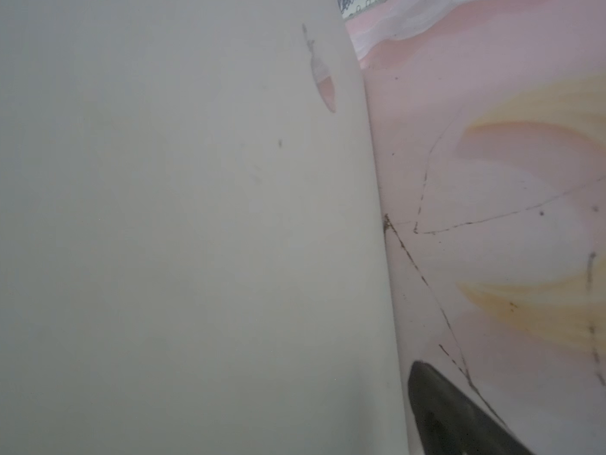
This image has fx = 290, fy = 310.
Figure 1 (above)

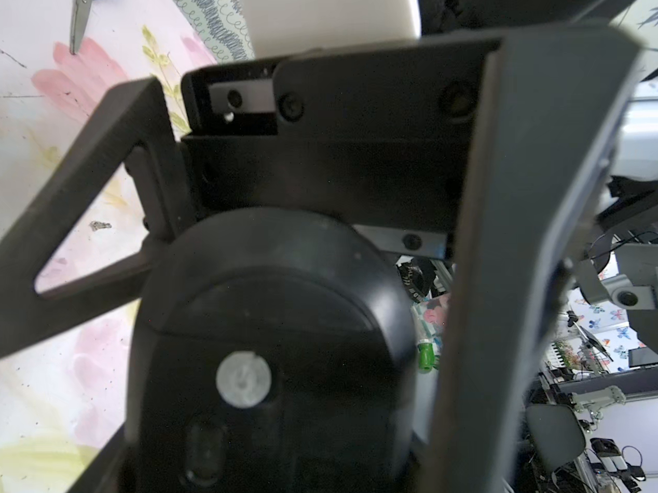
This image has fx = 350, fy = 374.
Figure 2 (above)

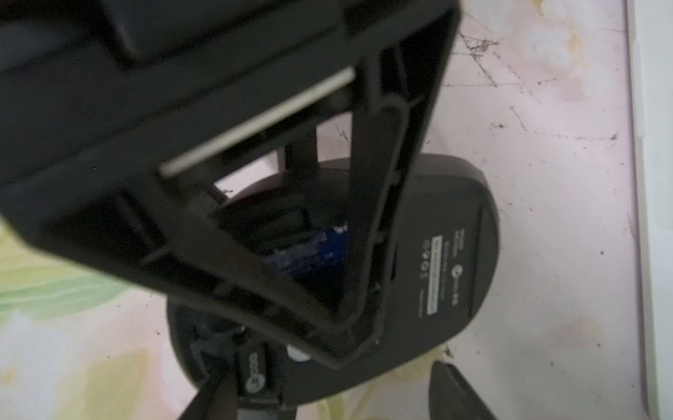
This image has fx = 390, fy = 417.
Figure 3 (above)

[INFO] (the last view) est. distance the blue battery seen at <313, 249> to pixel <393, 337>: 3.7 cm
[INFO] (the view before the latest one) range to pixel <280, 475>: 6.8 cm
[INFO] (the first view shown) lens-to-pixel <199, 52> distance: 5.6 cm
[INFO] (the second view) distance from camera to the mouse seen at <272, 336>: 6.4 cm
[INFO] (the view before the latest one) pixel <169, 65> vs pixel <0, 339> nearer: pixel <0, 339>
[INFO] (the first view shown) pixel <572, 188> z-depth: 16.9 cm
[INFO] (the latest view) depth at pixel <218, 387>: 8.9 cm
